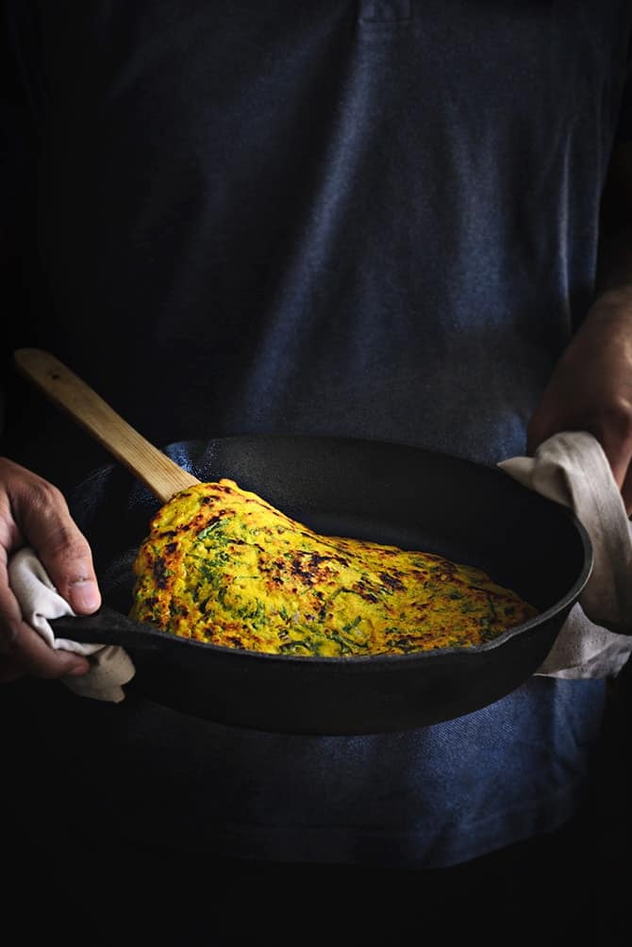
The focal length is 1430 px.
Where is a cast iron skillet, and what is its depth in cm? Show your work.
Location: (357, 511)
Opposite edges: (58, 622), (589, 568)
Apparent size = √((589 − 58)² + (622 − 568)²) = 534 px
Actual size ≈ 27.6 cm
Depth = focal length × actual size / apparent size = 1430 × 27.6 / 534 = 73.9 cm
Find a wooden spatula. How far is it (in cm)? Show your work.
Location: (102, 423)
Opposite edges: (19, 348), (184, 489)
Apparent size = √((184 − 19)² + (489 − 348)²) = 217 px
Actual size ≈ 11.7 cm
Depth = focal length × actual size / apparent size = 1430 × 11.7 / 217 = 77.1 cm
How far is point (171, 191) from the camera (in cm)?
81.2
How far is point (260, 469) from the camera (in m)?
0.799
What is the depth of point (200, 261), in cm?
82.5
